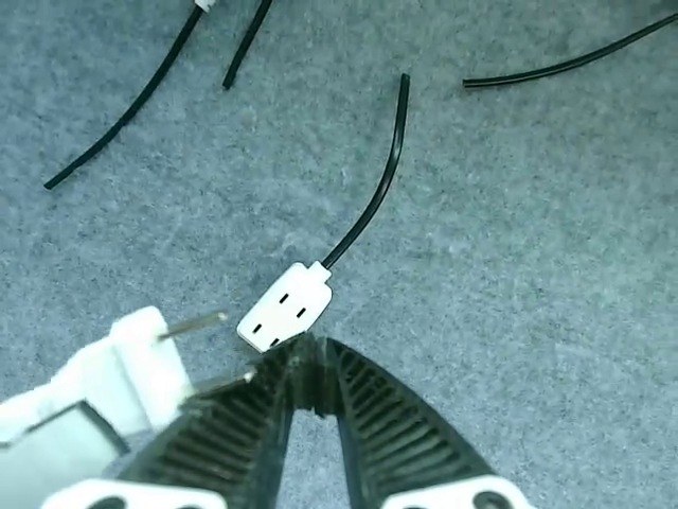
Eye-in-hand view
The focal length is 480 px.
The distance between the lens and point [378, 154] is 27.2 cm.
The z-distance from the camera to point [517, 443] is 28.1 cm.
From the viewpoint of this photo, point [477, 130] is 27.2 cm away.
Looking through the camera, point [229, 259] is about 27.4 cm away.
